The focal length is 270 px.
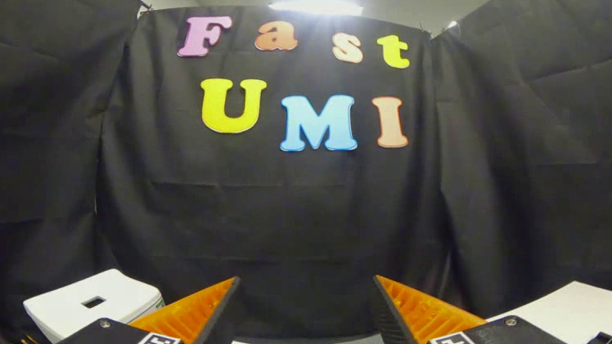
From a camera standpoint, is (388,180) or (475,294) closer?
(475,294)

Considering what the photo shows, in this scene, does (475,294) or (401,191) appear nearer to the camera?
(475,294)

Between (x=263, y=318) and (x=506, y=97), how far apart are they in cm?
156.7

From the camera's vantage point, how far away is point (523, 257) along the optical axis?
653 millimetres

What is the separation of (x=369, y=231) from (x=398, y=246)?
17.8 centimetres

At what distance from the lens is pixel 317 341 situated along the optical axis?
43.85 inches

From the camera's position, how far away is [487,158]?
0.922m

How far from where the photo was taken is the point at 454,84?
115.9cm

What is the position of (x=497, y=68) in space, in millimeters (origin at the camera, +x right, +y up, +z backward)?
(846, 530, -884)

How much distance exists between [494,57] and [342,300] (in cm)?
149.9

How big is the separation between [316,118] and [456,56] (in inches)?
35.12

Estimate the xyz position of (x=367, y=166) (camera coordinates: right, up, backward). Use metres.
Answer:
(0.287, 0.030, -1.223)

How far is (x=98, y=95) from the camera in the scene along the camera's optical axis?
3.200ft

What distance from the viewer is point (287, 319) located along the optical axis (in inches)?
43.68

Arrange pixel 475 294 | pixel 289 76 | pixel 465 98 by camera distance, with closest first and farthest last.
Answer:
1. pixel 475 294
2. pixel 465 98
3. pixel 289 76

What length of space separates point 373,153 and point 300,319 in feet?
3.264

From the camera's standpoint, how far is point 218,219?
1.139 meters

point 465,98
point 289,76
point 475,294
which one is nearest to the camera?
point 475,294

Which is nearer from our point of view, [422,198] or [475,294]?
[475,294]

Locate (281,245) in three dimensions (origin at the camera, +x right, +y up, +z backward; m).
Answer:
(-0.112, -0.374, -1.145)

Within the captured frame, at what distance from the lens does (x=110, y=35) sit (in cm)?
96.1

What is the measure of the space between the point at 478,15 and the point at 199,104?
158.4 centimetres

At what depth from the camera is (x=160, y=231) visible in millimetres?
1095
